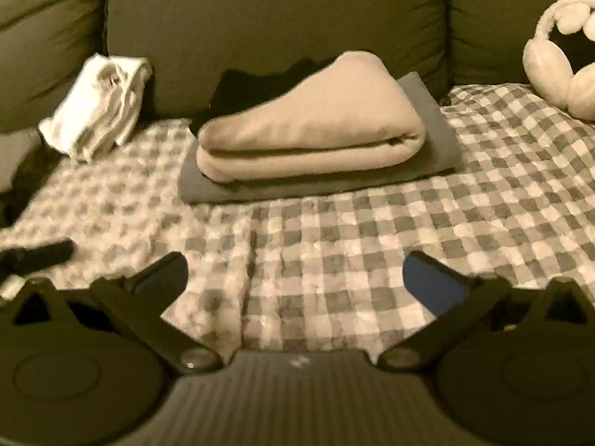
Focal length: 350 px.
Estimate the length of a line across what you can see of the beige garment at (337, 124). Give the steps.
True span: about 19.0 cm
Edges: (224, 182), (403, 92)
Span in the image = sqrt((403 - 224)^2 + (182 - 92)^2) = 200 px
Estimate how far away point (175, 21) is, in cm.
48.2
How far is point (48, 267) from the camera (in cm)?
27.0
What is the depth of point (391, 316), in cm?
22.1
